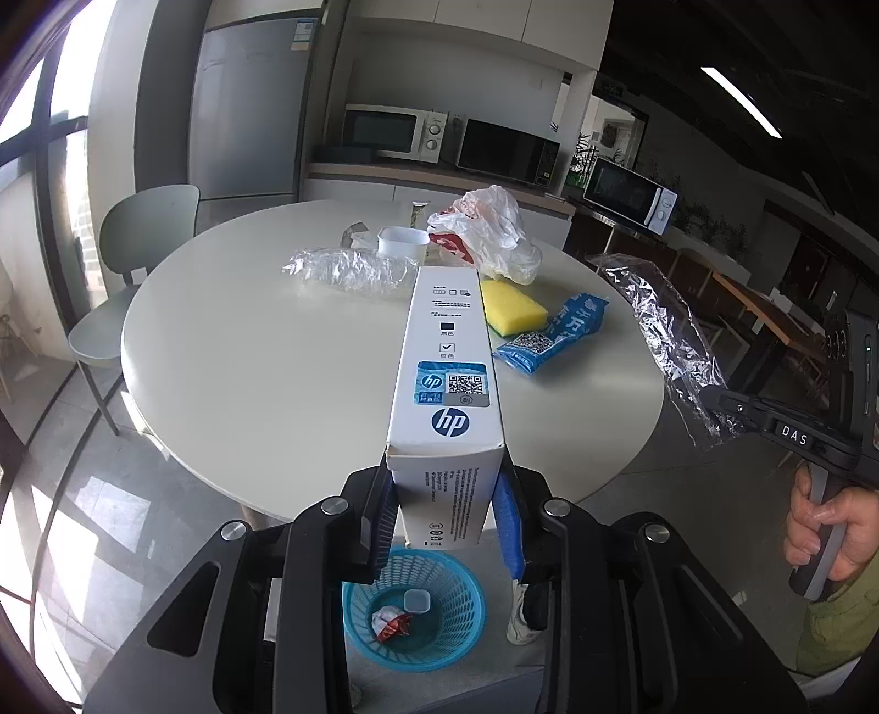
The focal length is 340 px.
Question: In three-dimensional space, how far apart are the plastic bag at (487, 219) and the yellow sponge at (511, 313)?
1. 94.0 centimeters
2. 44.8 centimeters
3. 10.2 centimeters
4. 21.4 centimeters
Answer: 3

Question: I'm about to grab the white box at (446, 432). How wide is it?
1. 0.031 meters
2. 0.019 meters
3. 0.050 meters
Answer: 1

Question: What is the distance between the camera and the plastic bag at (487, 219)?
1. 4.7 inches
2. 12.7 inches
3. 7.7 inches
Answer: 2

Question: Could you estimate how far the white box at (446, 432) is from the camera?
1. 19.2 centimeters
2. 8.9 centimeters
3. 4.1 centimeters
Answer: 2

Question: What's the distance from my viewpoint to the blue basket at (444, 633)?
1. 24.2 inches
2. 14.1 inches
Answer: 1

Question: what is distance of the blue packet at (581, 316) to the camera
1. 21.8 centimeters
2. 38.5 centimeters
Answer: 2

